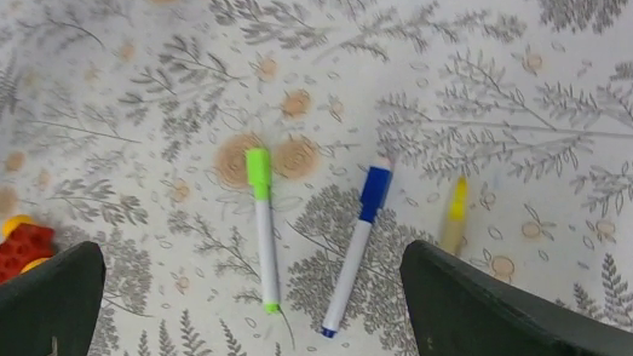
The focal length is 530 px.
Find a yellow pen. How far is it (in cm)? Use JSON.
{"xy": [454, 231], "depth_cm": 29.3}
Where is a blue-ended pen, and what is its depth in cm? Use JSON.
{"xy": [379, 176], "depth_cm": 31.0}
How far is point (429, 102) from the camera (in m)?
0.318
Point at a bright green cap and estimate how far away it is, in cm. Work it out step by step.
Position in the image: (258, 158)
Edges: (256, 147), (261, 199)
Span in pixels = √((261 - 256)² + (199 - 147)²) = 52 px
Real span ≈ 3.5 cm
Depth = focal length · real span / span in pixels = 530 · 3.5 / 52 = 35.7 cm
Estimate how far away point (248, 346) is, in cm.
33.4
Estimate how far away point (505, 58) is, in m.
0.304
